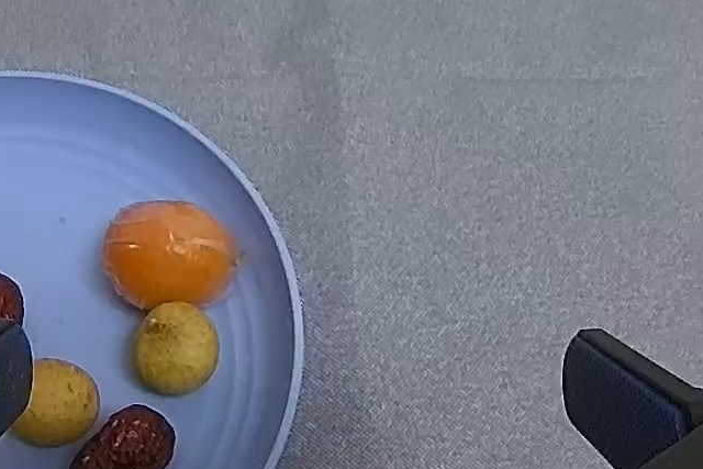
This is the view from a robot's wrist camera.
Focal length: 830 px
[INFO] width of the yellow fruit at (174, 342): 2.5 cm
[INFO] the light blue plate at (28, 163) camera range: 28.3 cm
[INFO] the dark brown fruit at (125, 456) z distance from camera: 20.9 cm
